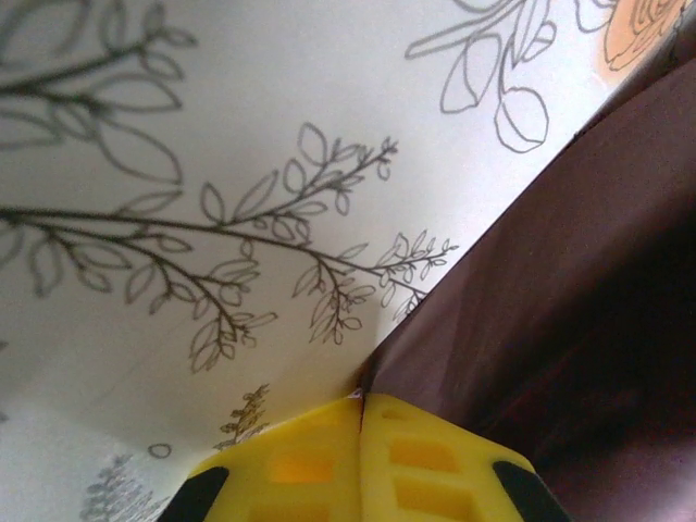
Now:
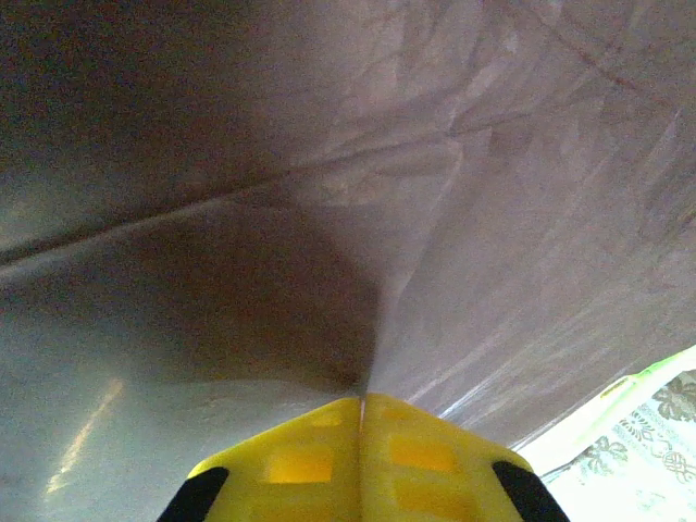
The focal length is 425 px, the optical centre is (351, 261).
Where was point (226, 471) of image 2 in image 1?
on the gripper
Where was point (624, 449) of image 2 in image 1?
hidden
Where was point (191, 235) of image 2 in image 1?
moved
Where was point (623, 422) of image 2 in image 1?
hidden
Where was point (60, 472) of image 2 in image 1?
out of view
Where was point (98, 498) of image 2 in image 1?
out of view
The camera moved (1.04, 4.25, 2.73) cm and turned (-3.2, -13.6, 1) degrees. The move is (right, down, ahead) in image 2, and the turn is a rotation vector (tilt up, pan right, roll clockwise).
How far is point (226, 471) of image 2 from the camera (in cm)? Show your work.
In image 1: it moves with the camera, so can't triangulate
Depth by eye ≈ 6.3 cm
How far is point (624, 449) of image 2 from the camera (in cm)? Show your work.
In image 1: hidden, so can't triangulate
Depth by eye ≈ 64.5 cm
